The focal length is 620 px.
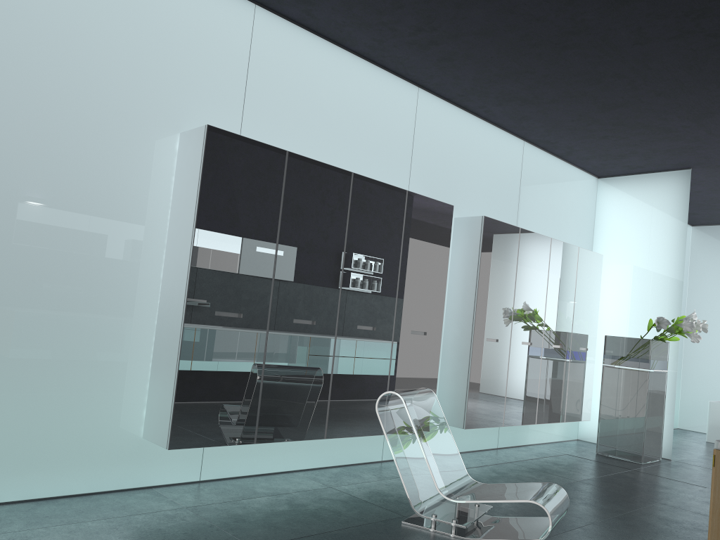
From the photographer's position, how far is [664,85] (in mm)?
5743

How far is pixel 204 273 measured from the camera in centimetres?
429

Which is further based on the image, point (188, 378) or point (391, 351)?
point (391, 351)

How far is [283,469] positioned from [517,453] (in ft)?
10.5

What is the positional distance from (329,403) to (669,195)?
5.85 m

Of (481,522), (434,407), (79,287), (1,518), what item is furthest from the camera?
(434,407)

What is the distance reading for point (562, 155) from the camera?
8.20 m

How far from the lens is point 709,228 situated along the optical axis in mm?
11478

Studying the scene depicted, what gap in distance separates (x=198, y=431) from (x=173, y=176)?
6.00 ft

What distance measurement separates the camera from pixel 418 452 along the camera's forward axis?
4.66 m

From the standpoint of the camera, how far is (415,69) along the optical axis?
5.96 metres

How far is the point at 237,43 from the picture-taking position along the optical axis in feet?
16.0

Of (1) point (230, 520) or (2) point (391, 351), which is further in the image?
(2) point (391, 351)

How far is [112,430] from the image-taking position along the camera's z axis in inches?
168

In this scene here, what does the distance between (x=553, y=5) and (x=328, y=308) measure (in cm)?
284

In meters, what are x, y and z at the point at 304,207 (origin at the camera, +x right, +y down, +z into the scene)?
(-0.44, -0.59, 4.87)

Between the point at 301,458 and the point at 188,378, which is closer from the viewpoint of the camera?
the point at 188,378

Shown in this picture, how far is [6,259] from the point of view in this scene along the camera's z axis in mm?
3804

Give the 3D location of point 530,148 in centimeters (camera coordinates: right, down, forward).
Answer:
(214, -169, 781)

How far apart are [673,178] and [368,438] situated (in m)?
5.52

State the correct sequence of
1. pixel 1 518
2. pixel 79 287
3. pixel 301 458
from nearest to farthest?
pixel 1 518
pixel 79 287
pixel 301 458

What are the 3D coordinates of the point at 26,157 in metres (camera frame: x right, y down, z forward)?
(-2.07, -0.78, 3.87)

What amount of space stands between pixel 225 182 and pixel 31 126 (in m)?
1.23
